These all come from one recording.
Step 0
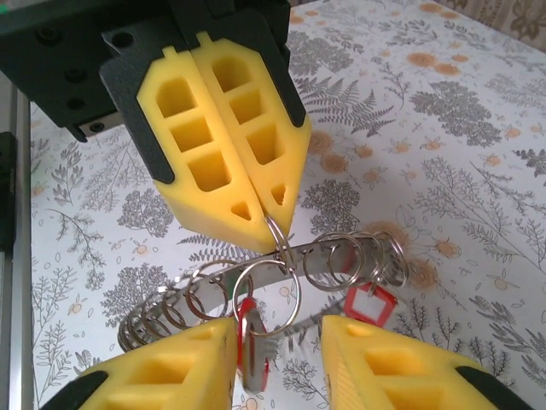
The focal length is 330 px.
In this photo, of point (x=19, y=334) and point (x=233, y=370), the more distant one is point (x=19, y=334).
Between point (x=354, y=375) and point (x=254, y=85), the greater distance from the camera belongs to point (x=254, y=85).
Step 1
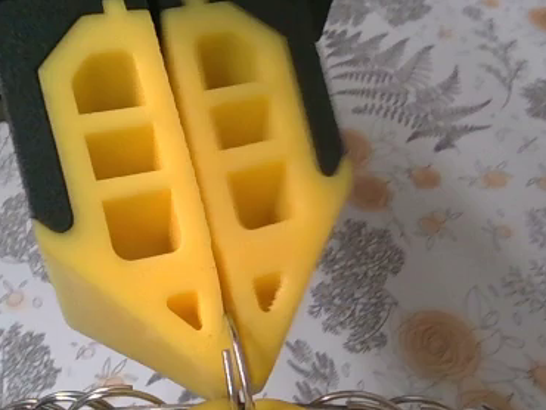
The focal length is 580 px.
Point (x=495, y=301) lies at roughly 32 cm from the camera.
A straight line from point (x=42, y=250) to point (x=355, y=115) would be 35 cm long.
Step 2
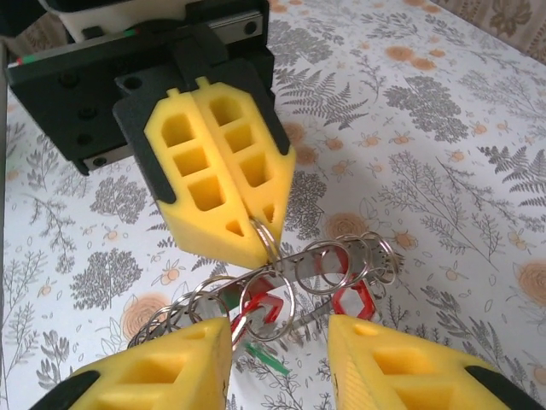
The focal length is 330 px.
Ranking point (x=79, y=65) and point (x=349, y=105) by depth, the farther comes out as point (x=349, y=105).
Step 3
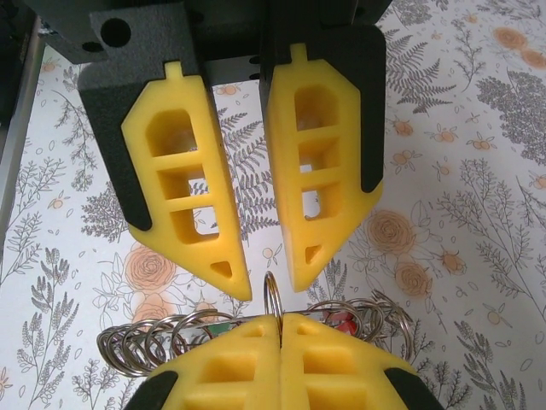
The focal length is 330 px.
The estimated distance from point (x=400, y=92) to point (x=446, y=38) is 12 cm.
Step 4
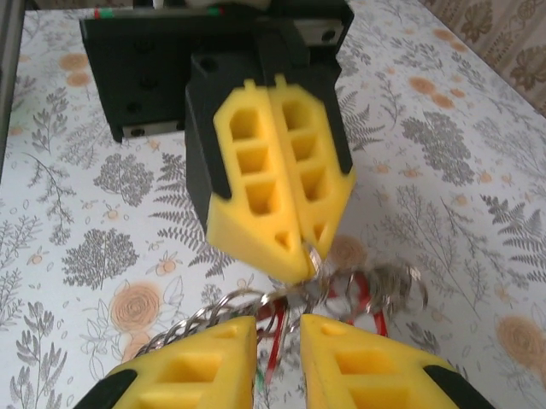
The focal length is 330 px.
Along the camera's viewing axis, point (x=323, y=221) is 11 cm out.
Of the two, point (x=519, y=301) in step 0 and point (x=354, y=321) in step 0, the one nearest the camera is point (x=354, y=321) in step 0.
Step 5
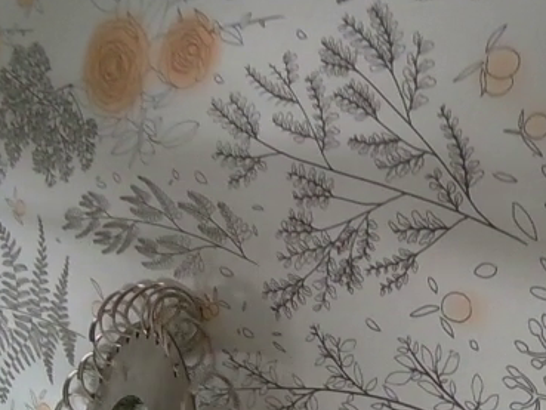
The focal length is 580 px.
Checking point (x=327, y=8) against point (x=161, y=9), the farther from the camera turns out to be point (x=161, y=9).
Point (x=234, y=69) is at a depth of 21 cm.
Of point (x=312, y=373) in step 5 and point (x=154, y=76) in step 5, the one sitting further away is point (x=154, y=76) in step 5.
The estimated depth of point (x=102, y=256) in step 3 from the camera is 26 cm.
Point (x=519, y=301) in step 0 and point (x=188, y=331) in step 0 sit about 29 cm from each other.
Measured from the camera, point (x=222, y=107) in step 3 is 33 cm away.
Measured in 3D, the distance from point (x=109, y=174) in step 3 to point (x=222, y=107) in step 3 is 27 cm.
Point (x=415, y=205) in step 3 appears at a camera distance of 29 cm.
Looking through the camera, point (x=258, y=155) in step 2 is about 12 cm away.
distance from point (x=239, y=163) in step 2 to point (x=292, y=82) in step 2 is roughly 38 cm
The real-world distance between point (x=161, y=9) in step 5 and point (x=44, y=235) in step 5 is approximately 12 cm.
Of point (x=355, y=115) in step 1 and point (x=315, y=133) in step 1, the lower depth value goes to point (x=315, y=133) in step 1.
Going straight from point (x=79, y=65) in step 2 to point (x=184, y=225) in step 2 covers 6 cm.
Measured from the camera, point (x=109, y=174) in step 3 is 8 cm away.
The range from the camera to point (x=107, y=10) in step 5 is 26 cm.
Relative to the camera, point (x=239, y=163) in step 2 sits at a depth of 11 cm.
